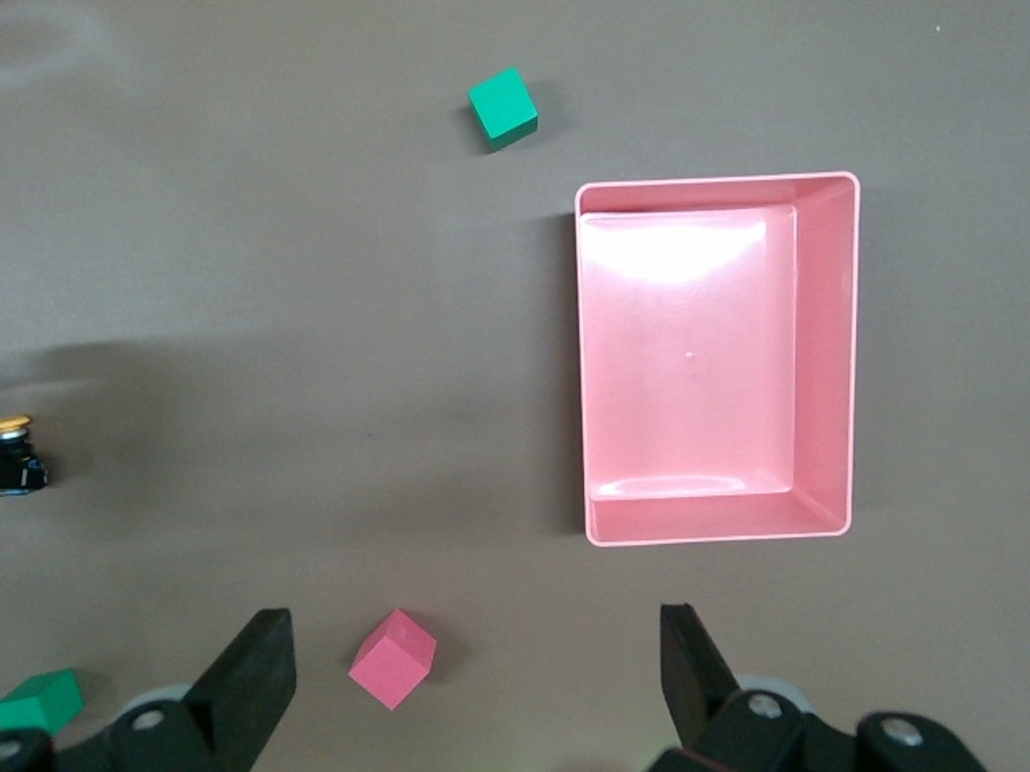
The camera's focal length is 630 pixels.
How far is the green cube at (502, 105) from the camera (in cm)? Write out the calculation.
Physical size ≈ 5.7 cm
Edge pixels: (489, 79), (519, 138)
Size in the image = √((519 − 489)² + (138 − 79)²) = 66 px
Depth = focal length × physical size ÷ size in the image = 630 × 5.7 ÷ 66 = 54.4 cm
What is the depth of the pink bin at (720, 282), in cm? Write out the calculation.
Physical size ≈ 32.5 cm
Edge pixels: (716, 179), (728, 538)
Size in the image = √((728 − 716)² + (538 − 179)²) = 359 px
Depth = focal length × physical size ÷ size in the image = 630 × 32.5 ÷ 359 = 57.0 cm
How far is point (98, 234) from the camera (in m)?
0.63
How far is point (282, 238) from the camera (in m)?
0.63
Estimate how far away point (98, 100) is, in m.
0.61
